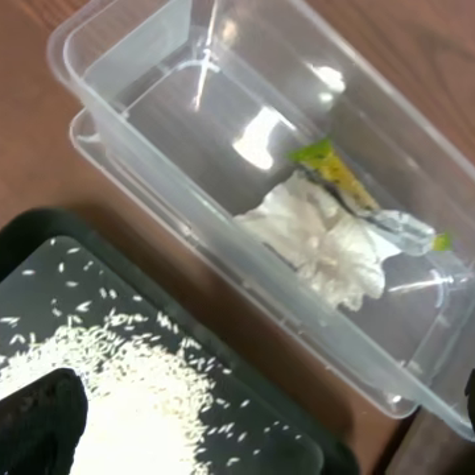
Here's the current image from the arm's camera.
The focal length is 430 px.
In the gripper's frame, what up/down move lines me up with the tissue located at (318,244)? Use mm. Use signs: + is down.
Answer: 63
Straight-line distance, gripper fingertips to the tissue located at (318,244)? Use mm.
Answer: 207
